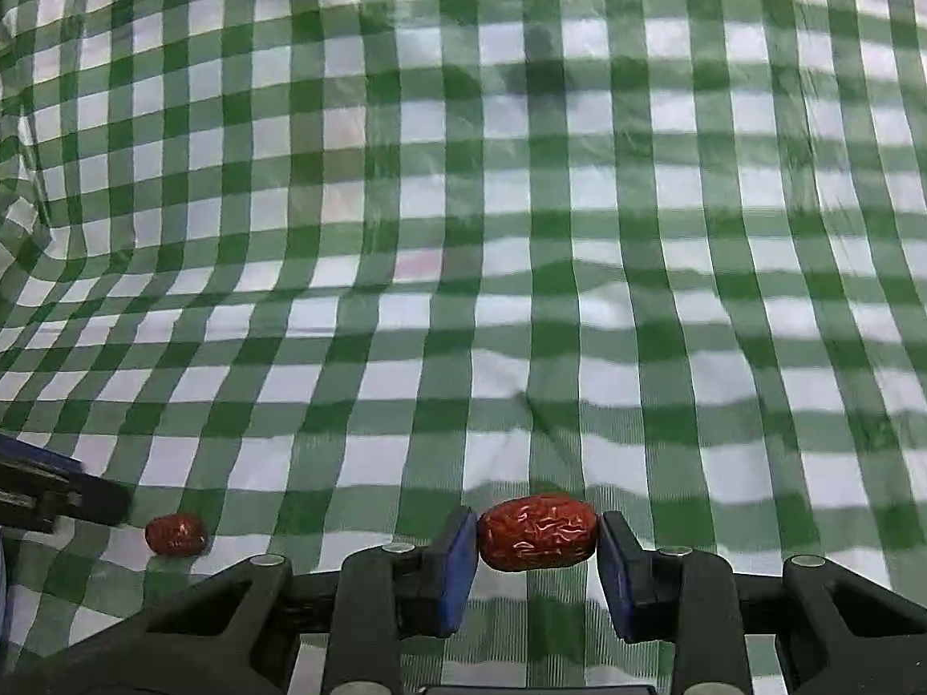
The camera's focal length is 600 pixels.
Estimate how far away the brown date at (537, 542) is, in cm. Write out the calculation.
Physical size ≈ 1.8 cm
Opposite edges: (534, 495), (540, 569)
Size in pixels = √((540 - 534)² + (569 - 495)²) = 74 px
Distance from the camera = focal length × physical size / size in pixels = 600 × 1.8 / 74 = 14.6 cm
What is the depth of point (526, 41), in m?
0.387
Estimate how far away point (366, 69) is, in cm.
39.0
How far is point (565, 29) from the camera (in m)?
0.384
